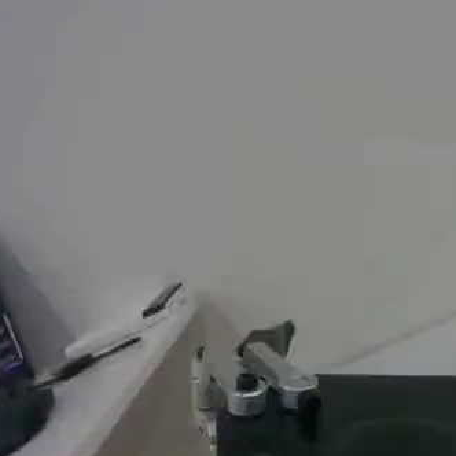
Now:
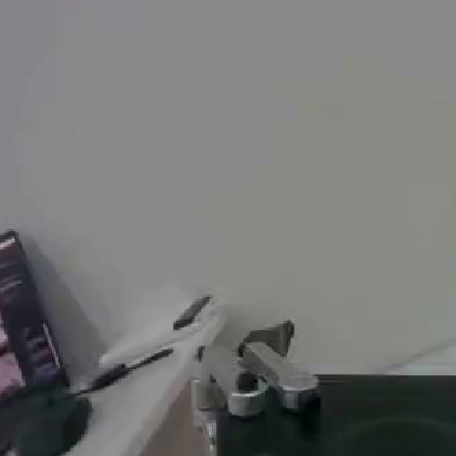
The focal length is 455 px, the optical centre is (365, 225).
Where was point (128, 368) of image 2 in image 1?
[94, 358]
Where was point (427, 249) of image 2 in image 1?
[401, 233]
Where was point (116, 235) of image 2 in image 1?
[80, 222]
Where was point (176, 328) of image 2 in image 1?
[145, 317]
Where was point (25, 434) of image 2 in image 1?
out of view
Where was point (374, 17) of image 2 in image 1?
out of view
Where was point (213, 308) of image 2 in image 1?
[184, 295]
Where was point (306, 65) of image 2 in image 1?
[276, 44]
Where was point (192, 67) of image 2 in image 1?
[158, 47]
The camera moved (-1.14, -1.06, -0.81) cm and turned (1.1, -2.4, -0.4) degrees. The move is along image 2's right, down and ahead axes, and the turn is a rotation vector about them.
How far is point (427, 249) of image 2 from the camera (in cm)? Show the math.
In image 1: (401, 233)
Lens distortion: small
With the camera's turn undone = (401, 233) rotated by (-1.1, 2.4, 0.4) degrees = (420, 242)
Parallax in x = 420 - 427 = -7 px, too small to triangulate
Estimated depth ≈ 67.3 cm
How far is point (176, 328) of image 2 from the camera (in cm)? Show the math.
In image 1: (145, 317)
Lens distortion: small
With the camera's turn undone = (145, 317) rotated by (-1.1, 2.4, 0.4) degrees = (167, 323)
Parallax in x = 167 - 176 = -9 px, too small to triangulate
Estimated depth ≈ 65.0 cm
